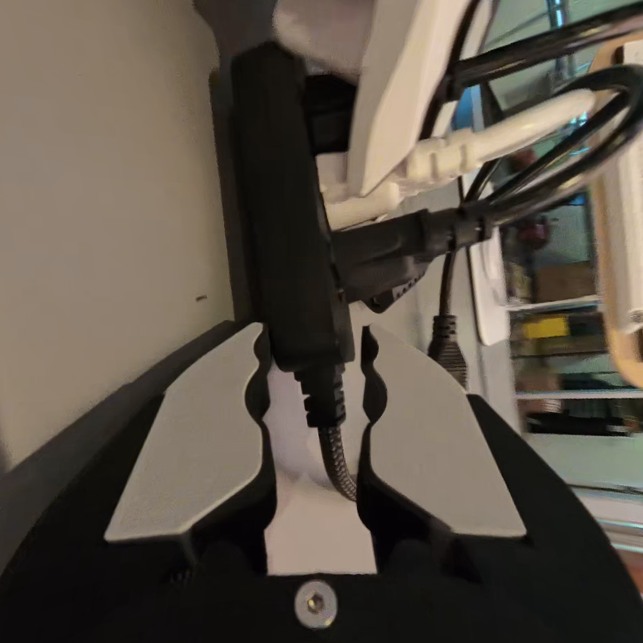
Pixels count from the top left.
Input: If you stretched a string from pixel <304, 464> straight to the black power strip seen at <276, 196>, how long would it be?
Output: ~113 millimetres
Input: Does pixel <80, 282> or pixel <304, 464> sit farther from the camera?
Output: pixel <304, 464>
Input: Pixel <303, 513> and the black power strip seen at <276, 196>: which is further from the camera?
Output: pixel <303, 513>
Input: Could you check if pixel <109, 166> is closer to the camera than 50 millimetres?
Output: nope
